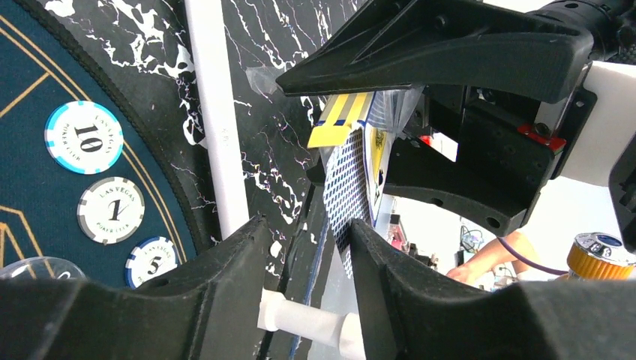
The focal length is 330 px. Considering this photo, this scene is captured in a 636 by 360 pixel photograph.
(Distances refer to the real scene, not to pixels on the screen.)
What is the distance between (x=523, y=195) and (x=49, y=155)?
245 millimetres

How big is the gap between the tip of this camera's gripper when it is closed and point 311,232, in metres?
0.330

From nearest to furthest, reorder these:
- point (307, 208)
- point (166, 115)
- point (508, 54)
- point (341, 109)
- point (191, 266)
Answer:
1. point (191, 266)
2. point (508, 54)
3. point (341, 109)
4. point (166, 115)
5. point (307, 208)

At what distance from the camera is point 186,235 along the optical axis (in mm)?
251

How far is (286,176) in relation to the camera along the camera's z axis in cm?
39.3

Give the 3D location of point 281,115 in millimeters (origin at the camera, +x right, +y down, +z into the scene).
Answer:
(-35, -78, 378)

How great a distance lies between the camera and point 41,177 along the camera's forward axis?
16.1 cm

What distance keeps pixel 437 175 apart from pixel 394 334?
0.142 m

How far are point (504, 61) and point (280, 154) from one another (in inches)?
11.18

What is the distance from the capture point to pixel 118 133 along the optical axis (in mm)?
194

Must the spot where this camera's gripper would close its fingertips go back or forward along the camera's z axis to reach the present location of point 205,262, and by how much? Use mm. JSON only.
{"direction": "back", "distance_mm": 60}

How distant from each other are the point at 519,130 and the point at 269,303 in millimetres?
231

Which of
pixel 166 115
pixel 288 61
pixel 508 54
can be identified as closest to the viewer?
pixel 508 54

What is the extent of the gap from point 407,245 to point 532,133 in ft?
3.379

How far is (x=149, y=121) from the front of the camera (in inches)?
8.67

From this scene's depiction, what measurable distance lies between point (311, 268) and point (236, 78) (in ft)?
0.968

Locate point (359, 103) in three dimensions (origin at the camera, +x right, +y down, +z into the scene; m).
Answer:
(0.021, -0.035, 0.142)

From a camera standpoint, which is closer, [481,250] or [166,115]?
[166,115]

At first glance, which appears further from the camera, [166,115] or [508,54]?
[166,115]

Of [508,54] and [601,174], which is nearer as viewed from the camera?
[508,54]

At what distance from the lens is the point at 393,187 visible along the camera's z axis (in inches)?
7.67

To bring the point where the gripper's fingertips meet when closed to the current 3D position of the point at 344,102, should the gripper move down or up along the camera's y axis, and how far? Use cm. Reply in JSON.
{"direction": "up", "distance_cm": 5.4}

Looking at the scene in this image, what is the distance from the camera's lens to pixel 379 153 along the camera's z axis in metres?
0.179

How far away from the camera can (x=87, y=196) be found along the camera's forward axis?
0.180 metres

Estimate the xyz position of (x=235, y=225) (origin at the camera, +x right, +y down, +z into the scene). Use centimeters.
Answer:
(-6.4, 3.6, 27.5)

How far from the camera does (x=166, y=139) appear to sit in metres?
0.233

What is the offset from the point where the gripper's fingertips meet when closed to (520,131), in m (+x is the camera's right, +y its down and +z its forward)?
(0.101, -0.042, 0.002)
